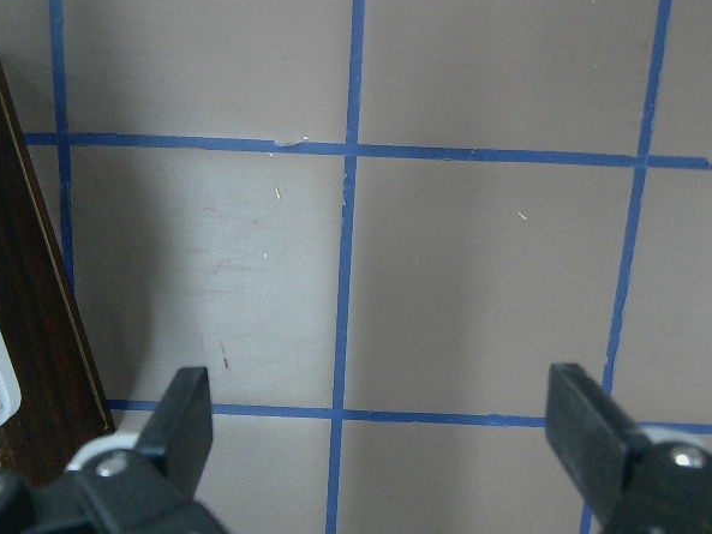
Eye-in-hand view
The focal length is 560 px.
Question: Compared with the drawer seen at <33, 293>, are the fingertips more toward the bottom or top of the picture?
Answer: bottom

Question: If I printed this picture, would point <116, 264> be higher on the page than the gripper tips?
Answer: yes

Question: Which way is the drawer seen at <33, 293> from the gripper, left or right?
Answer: left

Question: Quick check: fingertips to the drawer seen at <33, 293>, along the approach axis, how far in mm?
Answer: roughly 258 mm

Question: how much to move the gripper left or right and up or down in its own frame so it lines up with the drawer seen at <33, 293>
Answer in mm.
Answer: left: 250 mm, then down: 54 mm

